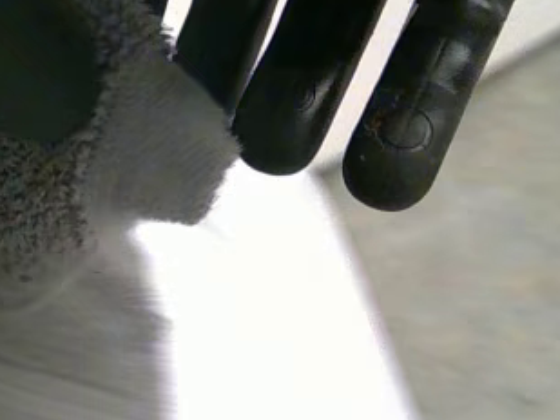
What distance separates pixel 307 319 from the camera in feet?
1.963

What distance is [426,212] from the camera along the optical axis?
82.4cm

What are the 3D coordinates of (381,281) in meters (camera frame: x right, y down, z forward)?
(0.108, 0.078, 0.809)

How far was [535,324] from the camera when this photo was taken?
70.8cm

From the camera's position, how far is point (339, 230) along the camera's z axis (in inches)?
34.23

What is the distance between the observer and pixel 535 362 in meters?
0.691

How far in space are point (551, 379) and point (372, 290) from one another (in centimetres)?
20.0

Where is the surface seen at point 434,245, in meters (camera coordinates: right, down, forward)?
(0.162, 0.037, 0.801)

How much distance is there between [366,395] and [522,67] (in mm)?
442

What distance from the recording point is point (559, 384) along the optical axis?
0.671m

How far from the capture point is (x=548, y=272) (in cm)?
72.7

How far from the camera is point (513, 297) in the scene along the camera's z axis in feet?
2.398

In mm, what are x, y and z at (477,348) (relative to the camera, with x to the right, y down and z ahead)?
(186, 132, 723)

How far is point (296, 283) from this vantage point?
62.2cm
